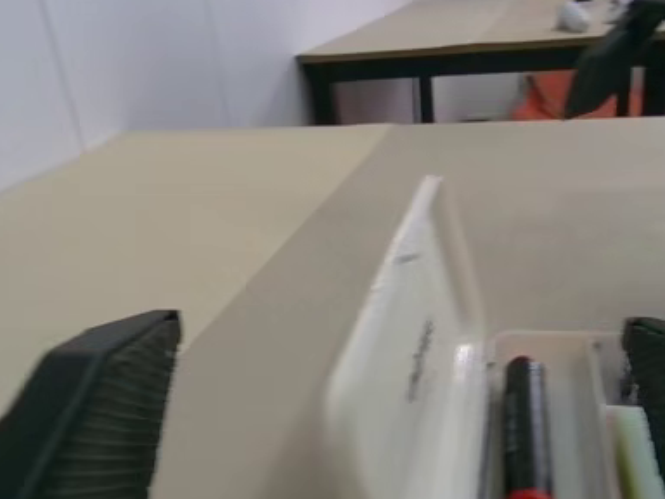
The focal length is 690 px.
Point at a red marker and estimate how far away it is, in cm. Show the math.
Location: (527, 466)
Edges: (504, 475), (550, 473)
Size in the image = sqrt((550 - 504)^2 + (475 - 473)^2) = 46 px
True size: about 1.7 cm
Depth = focal length * true size / size in the image = 690 * 1.7 / 46 = 25.5 cm
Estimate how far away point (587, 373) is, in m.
0.32
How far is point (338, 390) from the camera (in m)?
0.15
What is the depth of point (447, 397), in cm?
26.4
